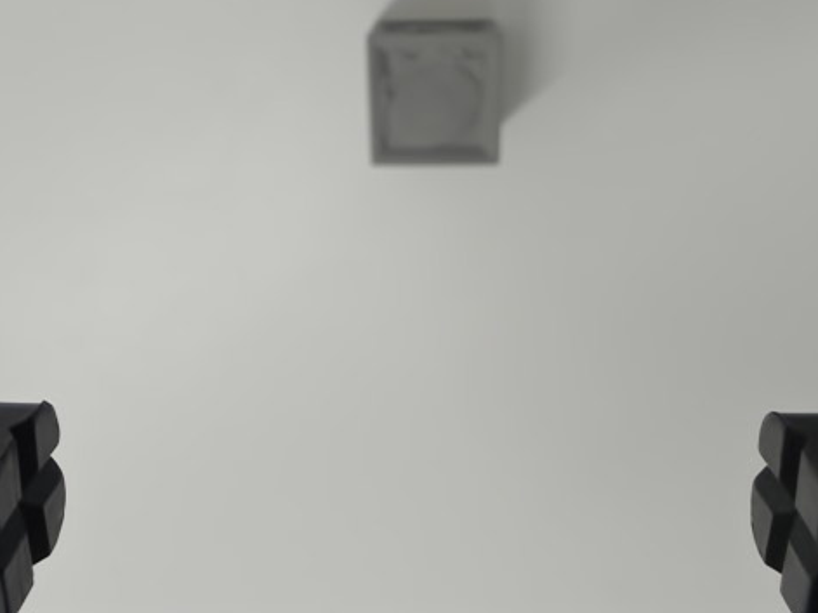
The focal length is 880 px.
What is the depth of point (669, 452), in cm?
45.5
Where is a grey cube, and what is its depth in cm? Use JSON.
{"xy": [435, 66], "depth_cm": 35.3}
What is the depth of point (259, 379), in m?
0.448
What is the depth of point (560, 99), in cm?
40.6
